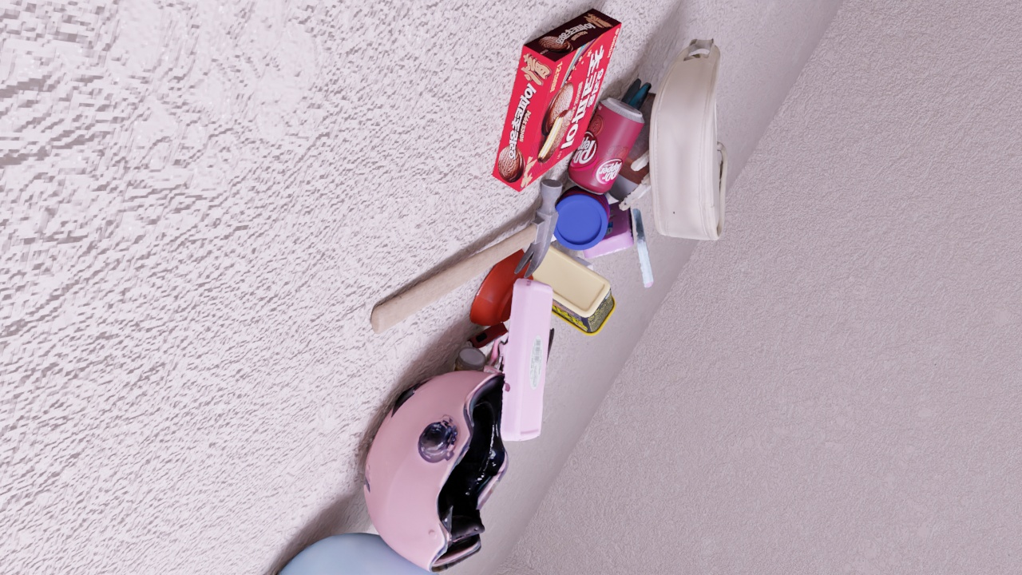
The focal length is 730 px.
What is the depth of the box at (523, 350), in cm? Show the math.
Edge pixels: (532, 279), (517, 441)
Physical size: about 21.0 cm
Size in pixels = sqrt((532 - 517)^2 + (441 - 279)^2) = 163 px
Distance from the camera = focal length * physical size / size in pixels = 730 * 21.0 / 163 = 94.0 cm
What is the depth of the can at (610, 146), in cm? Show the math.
Edge pixels: (627, 103), (584, 189)
Physical size: about 12.5 cm
Size in pixels = sqrt((627 - 584)^2 + (189 - 103)^2) = 96 px
Distance from the camera = focal length * physical size / size in pixels = 730 * 12.5 / 96 = 95.1 cm
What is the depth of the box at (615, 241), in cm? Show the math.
Edge pixels: (584, 251), (652, 284)
Physical size: about 11.5 cm
Size in pixels = sqrt((652 - 584)^2 + (284 - 251)^2) = 76 px
Distance from the camera = focal length * physical size / size in pixels = 730 * 11.5 / 76 = 110.5 cm
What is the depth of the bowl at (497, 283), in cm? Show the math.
Edge pixels: (517, 251), (487, 326)
Physical size: about 11.1 cm
Size in pixels = sqrt((517 - 487)^2 + (326 - 251)^2) = 81 px
Distance from the camera = focal length * physical size / size in pixels = 730 * 11.1 / 81 = 100.0 cm
